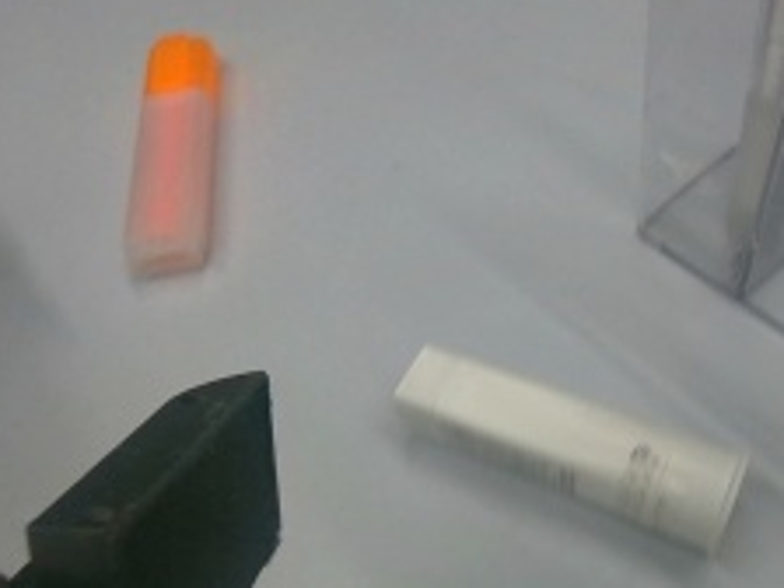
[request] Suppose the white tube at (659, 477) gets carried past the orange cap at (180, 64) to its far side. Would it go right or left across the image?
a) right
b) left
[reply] b)
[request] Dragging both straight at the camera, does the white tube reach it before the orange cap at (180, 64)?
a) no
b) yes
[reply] b)
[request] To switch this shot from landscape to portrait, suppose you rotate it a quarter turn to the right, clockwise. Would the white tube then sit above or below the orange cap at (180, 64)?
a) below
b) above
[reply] a)
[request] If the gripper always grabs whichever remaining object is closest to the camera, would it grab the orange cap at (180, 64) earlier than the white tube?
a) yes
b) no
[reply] b)
